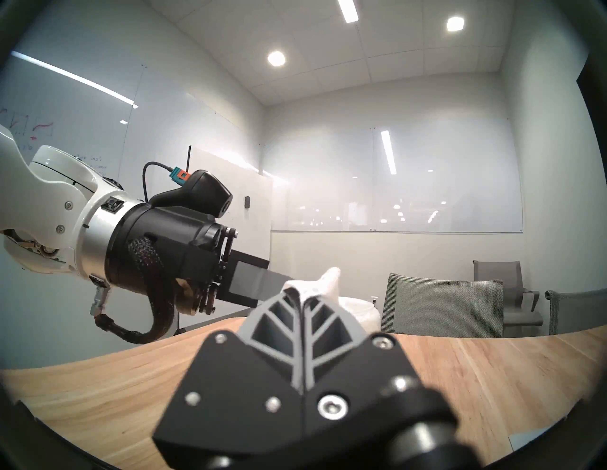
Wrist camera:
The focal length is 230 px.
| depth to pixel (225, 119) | 255 cm. |
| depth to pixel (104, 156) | 140 cm. |
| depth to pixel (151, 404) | 31 cm. |
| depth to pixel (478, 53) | 185 cm. |
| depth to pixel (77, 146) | 122 cm. |
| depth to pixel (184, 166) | 205 cm. |
